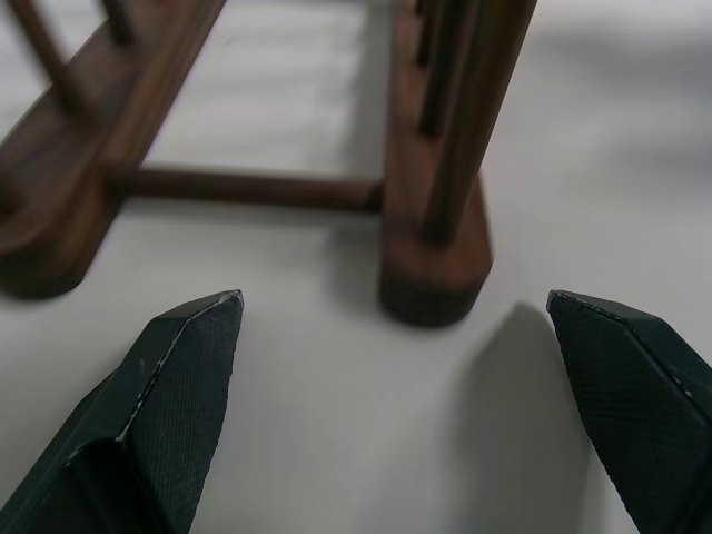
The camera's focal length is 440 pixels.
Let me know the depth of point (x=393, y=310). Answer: 10.8 cm
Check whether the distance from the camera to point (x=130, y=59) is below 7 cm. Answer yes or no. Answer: no
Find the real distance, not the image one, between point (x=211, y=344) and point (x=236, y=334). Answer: 1.8 cm
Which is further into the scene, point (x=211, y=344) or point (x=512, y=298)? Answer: point (x=512, y=298)
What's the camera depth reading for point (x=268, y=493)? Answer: 8.4 cm
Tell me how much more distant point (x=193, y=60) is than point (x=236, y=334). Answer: 7.9 cm
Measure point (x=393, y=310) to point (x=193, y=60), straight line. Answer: 14.2 cm
